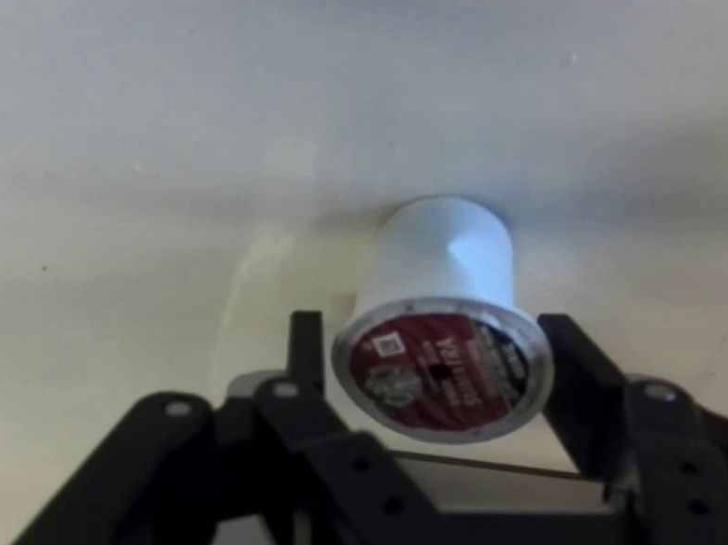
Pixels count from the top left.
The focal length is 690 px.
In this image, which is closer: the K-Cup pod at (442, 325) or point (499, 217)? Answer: K-Cup pod at (442, 325)
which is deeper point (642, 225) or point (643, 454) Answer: point (642, 225)
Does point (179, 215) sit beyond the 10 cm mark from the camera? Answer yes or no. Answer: Yes.
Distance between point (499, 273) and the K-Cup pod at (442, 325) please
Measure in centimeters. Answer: 2.3
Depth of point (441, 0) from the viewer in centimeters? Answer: 14.9
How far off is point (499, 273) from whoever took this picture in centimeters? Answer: 16.0
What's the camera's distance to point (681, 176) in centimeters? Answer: 17.5
